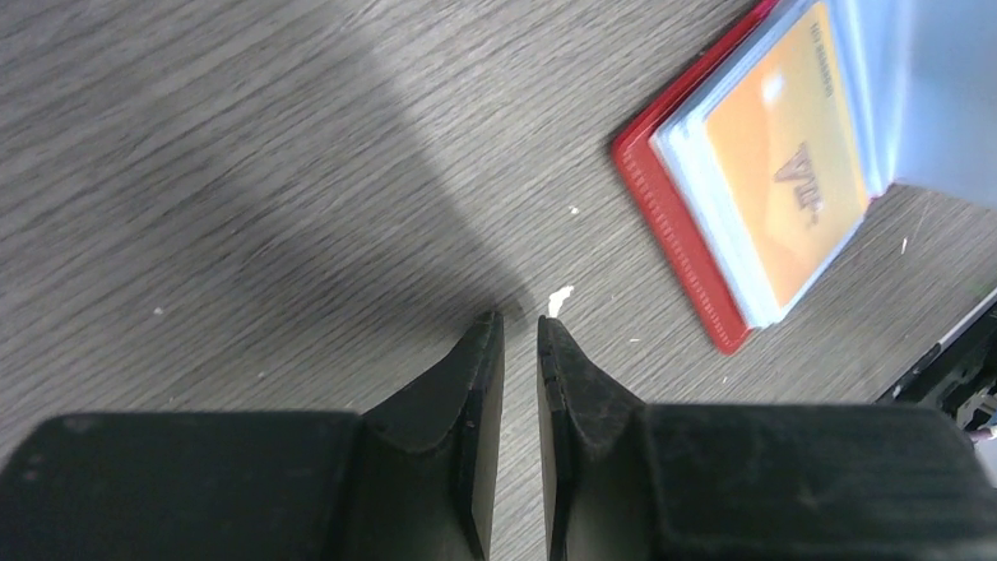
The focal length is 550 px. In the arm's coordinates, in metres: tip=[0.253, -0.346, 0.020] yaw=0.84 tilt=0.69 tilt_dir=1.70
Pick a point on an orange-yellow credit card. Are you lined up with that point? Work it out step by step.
Orange-yellow credit card: pixel (779, 124)
Spot straight below the gripper: (506, 316)
Error right in the picture ≈ 0.081 m
Error up in the picture ≈ 0.049 m
Picture right, in the arm's axes = (cos(yaw), sin(yaw)) = (cos(0.84), sin(0.84)) = (0.667, 0.745)
Picture up, in the arm's axes = (-sin(yaw), cos(yaw)) = (-0.745, 0.667)
Move = error right * picture right + error up * picture up = 0.081 * (0.667, 0.745) + 0.049 * (-0.745, 0.667) = (0.018, 0.093) m
Goal = tip + move = (0.253, -0.346) + (0.018, 0.093) = (0.271, -0.253) m
Distance to move = sqrt(0.018^2 + 0.093^2) = 0.095 m
Lined up (within 0.02 m)? 0.095 >= 0.02, so no
